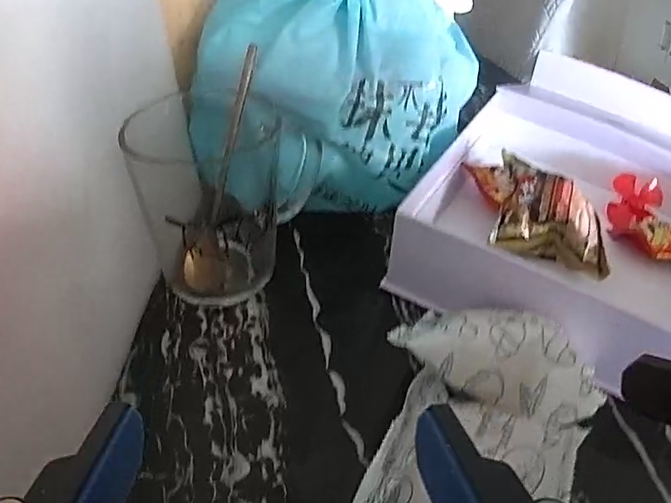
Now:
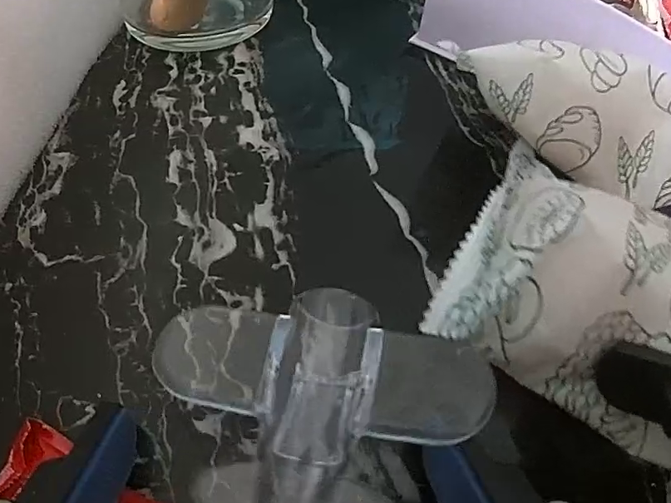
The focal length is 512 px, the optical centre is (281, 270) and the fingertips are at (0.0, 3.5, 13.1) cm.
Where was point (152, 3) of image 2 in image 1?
[184, 265]
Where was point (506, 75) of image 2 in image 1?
[433, 355]
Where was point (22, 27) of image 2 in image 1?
[88, 278]
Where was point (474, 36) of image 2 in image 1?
[426, 289]
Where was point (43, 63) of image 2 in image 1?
[106, 309]
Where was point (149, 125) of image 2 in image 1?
[189, 375]
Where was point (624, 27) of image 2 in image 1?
[538, 281]
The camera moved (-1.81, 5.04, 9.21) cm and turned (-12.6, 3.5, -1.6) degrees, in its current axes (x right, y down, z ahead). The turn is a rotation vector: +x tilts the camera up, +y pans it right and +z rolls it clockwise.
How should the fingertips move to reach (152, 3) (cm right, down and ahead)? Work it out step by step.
Same point in image 1: (184, 265)
Lens distortion: too large to triangulate
Depth by eye ≈ 19.0 cm
Right of the camera ≈ -5.4 cm
Down from the camera ≈ -11.2 cm
From the fingertips = (right, down, depth) − fingertips = (-5.4, -11.2, 19.0) − (0.0, 3.5, 13.1) = (-5.4, -14.7, 5.9) cm
Would closing now pinch that exact spot? no
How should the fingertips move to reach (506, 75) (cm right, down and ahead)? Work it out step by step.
Same point in image 1: (433, 355)
Lens distortion: too large to triangulate
Depth by eye ≈ 13.6 cm
Right of the camera ≈ 6.8 cm
Down from the camera ≈ -5.9 cm
From the fingertips = (right, down, depth) − fingertips = (6.8, -5.9, 13.6) − (0.0, 3.5, 13.1) = (6.8, -9.4, 0.5) cm
Would closing now pinch that exact spot? no
